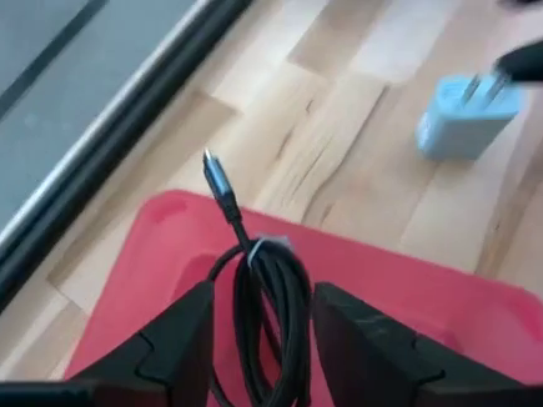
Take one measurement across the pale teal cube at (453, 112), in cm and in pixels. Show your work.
True size ≈ 4.4 cm
Edges: (430, 100), (496, 135)
Size in the image = √((496 − 430)² + (135 − 100)²) = 75 px
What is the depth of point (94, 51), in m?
1.499
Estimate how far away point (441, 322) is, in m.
0.218
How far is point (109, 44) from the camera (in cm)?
150.8
